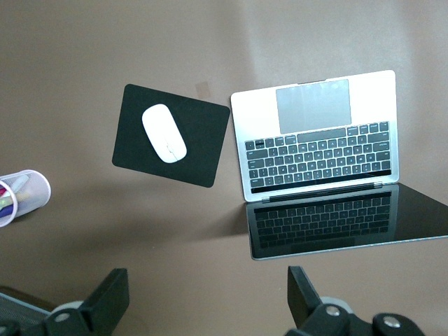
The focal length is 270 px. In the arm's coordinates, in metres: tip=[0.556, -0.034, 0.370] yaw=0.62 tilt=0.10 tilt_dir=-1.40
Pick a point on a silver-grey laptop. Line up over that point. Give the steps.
Silver-grey laptop: pixel (313, 136)
Where the gripper would land: (229, 168)
Gap right in the image: about 0.160 m
Gap up in the image: about 0.059 m
Image right, in the arm's axes = (cos(yaw), sin(yaw)) = (cos(0.62), sin(0.62)) = (0.814, 0.581)
Image up, in the arm's axes = (-sin(yaw), cos(yaw)) = (-0.581, 0.814)
Move = gap right * image right + gap up * image up = 0.160 * (0.814, 0.581) + 0.059 * (-0.581, 0.814) = (0.096, 0.141) m
New position = tip + move = (0.556, -0.034) + (0.096, 0.141) = (0.652, 0.107) m
Length of the move = sqrt(0.096^2 + 0.141^2) = 0.171 m
Lined up to begin with (within 0.02 m)? 0.171 >= 0.02, so no
